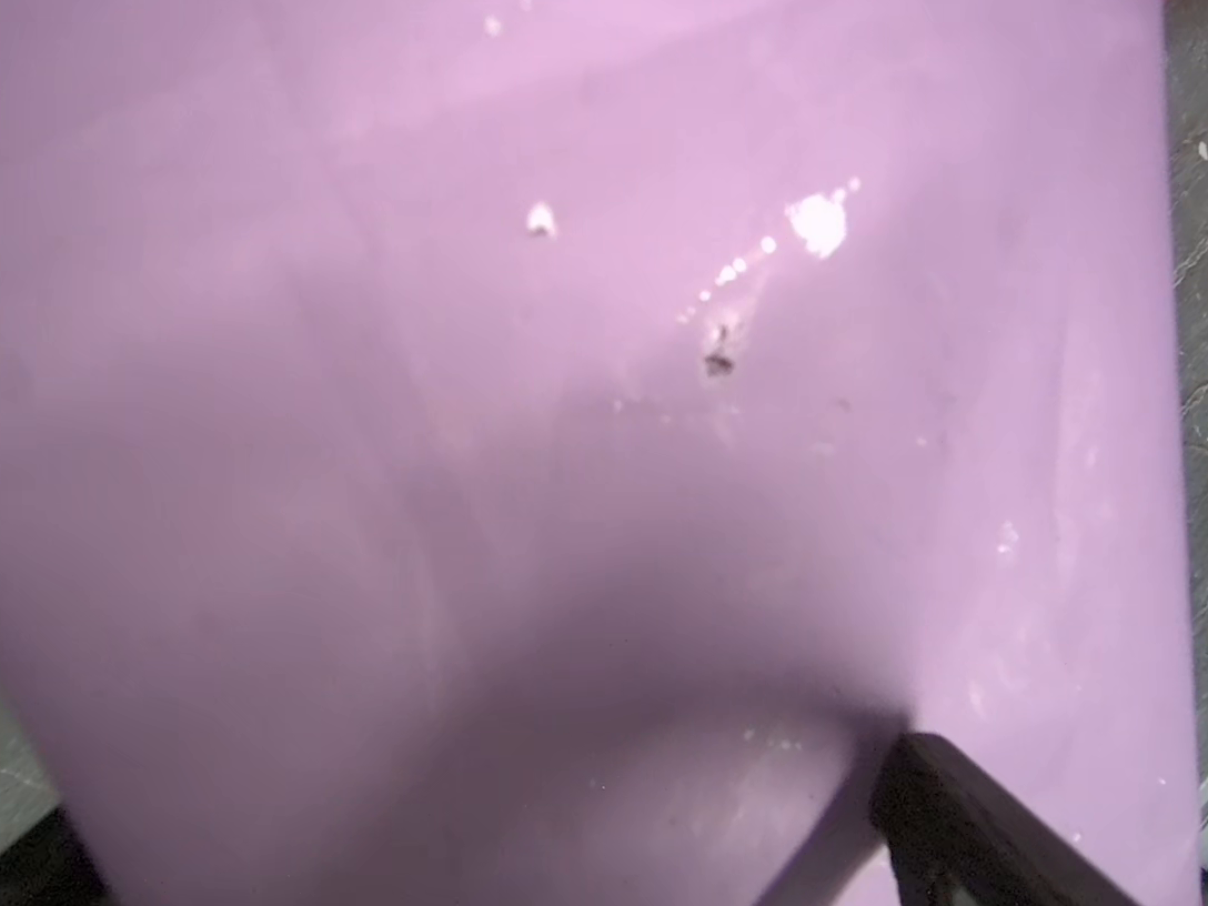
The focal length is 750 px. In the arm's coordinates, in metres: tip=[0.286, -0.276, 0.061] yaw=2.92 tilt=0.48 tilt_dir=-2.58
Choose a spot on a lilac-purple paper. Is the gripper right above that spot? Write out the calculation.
Lilac-purple paper: at (19, 27)
Spot straight below the gripper: (525, 800)
Gap right in the picture ≈ -0.041 m
Gap up in the picture ≈ 0.075 m
Picture right, in the arm's axes = (cos(yaw), sin(yaw)) = (cos(2.92), sin(2.92)) = (-0.976, 0.220)
Picture up, in the arm's axes = (-sin(yaw), cos(yaw)) = (-0.220, -0.976)
Move = gap right * picture right + gap up * picture up = -0.041 * (-0.976, 0.220) + 0.075 * (-0.220, -0.976) = (0.024, -0.082) m
New position = tip + move = (0.286, -0.276) + (0.024, -0.082) = (0.310, -0.358) m
Length of the move = sqrt(0.024^2 + (-0.082)^2) = 0.085 m
Lined up (within 0.02 m)? 0.085 >= 0.02, so no
